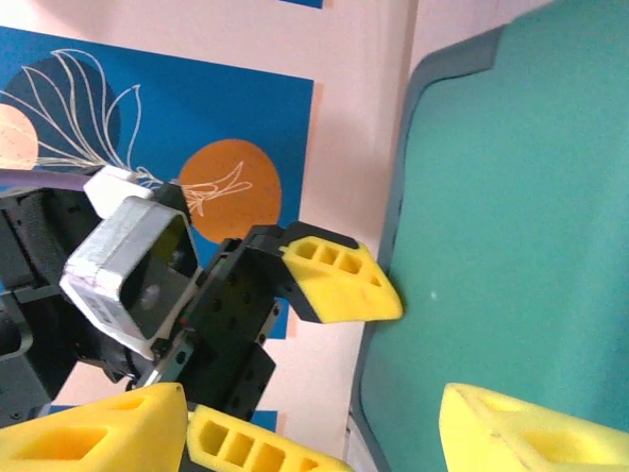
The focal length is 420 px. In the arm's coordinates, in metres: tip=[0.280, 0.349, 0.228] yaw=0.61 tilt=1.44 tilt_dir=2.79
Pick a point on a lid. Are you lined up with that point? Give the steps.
Lid: pixel (533, 213)
Spot straight below the gripper: (566, 414)
Error right in the picture ≈ 0.010 m (measured in the arm's xy plane; from this camera angle, the point appears left of the landing spot)
Error up in the picture ≈ 0.055 m
Picture right, in the arm's axes = (cos(yaw), sin(yaw)) = (cos(0.61), sin(0.61)) = (0.820, 0.573)
Picture up, in the arm's axes = (-sin(yaw), cos(yaw)) = (-0.573, 0.820)
Move = error right × picture right + error up × picture up = 0.010 × (0.820, 0.573) + 0.055 × (-0.573, 0.820) = (-0.023, 0.051) m
Goal = tip + move = (0.280, 0.349) + (-0.023, 0.051) = (0.257, 0.400) m
Distance to move = √((-0.023)² + 0.051²) = 0.056 m
Lined up (within 0.02 m)? 0.056 ≥ 0.02, so no
